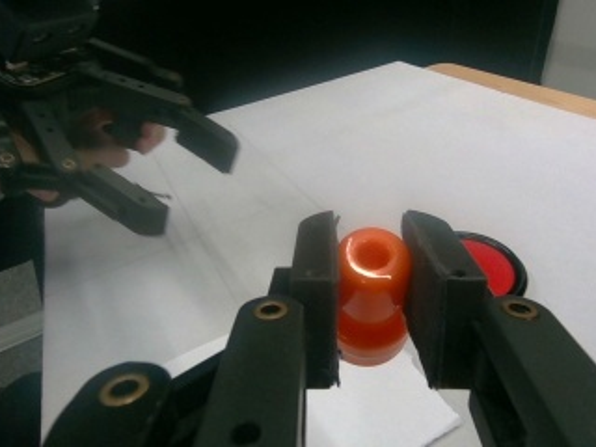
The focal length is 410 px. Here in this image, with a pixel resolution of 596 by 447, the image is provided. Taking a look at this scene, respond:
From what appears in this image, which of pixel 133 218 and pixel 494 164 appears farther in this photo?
pixel 494 164

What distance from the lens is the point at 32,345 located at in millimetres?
1192

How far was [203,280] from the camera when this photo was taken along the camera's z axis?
276 mm

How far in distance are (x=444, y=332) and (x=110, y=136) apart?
0.242m

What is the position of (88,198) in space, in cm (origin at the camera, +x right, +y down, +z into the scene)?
(-9.6, -1.2, 19.6)

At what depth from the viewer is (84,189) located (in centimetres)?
19.5

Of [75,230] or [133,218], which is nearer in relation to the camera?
[133,218]

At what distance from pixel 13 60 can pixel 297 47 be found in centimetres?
58.3

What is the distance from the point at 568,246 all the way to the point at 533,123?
194mm

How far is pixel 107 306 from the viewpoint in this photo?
26.9 centimetres

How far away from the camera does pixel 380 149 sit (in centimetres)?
38.8

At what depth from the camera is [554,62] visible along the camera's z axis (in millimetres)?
1480

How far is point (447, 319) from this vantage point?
7.2cm

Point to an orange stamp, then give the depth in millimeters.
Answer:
(371, 295), 88 millimeters

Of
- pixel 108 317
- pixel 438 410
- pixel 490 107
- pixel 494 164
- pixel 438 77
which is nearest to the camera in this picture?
pixel 438 410

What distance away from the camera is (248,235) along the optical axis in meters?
0.307

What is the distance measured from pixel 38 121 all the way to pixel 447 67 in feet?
1.868

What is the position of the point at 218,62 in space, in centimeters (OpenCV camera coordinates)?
(-12.0, -24.8, 63.5)
